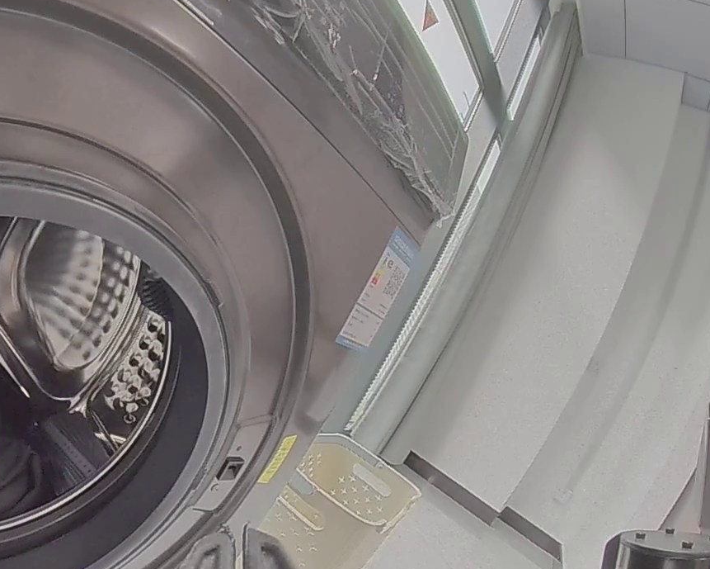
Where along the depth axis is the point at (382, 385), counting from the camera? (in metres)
2.217 m

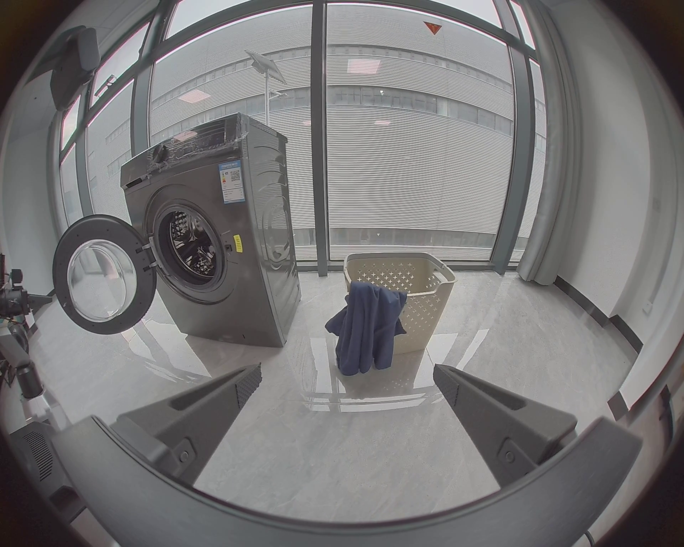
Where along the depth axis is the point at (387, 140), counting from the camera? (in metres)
1.006 m

